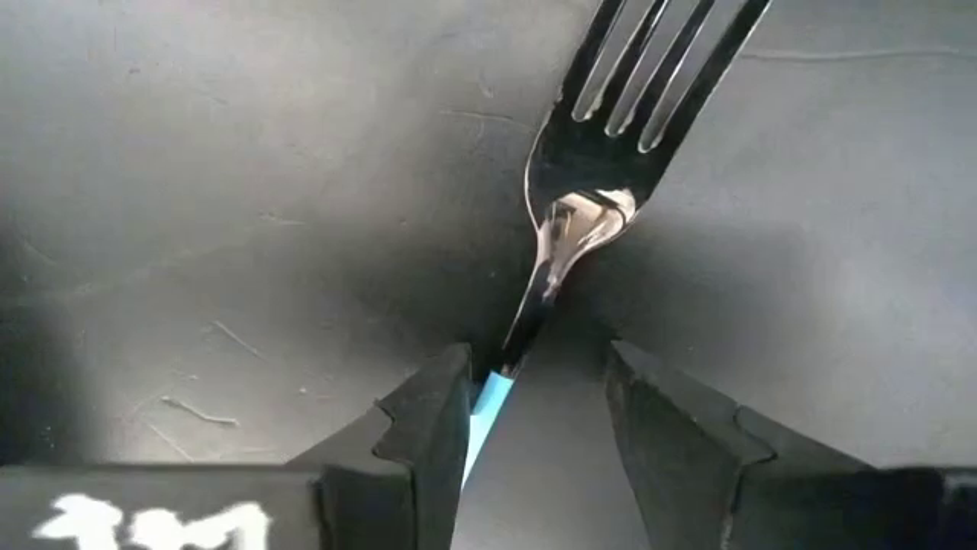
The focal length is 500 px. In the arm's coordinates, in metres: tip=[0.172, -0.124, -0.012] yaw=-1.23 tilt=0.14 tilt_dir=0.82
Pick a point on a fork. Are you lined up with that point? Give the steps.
Fork: at (602, 153)
Spot straight below the gripper: (538, 362)
Offset right in the image ≈ 0.011 m
Offset up in the image ≈ 0.045 m
Image right, in the arm's axes = (cos(yaw), sin(yaw)) = (cos(-1.23), sin(-1.23)) = (0.334, -0.942)
Image up, in the arm's axes = (-sin(yaw), cos(yaw)) = (0.942, 0.334)
Move = offset right × image right + offset up × image up = 0.011 × (0.334, -0.942) + 0.045 × (0.942, 0.334) = (0.046, 0.005) m
New position = tip + move = (0.172, -0.124) + (0.046, 0.005) = (0.218, -0.119) m
Distance to move = √(0.046² + 0.005²) = 0.046 m
Lined up (within 0.02 m)? 0.046 ≥ 0.02, so no
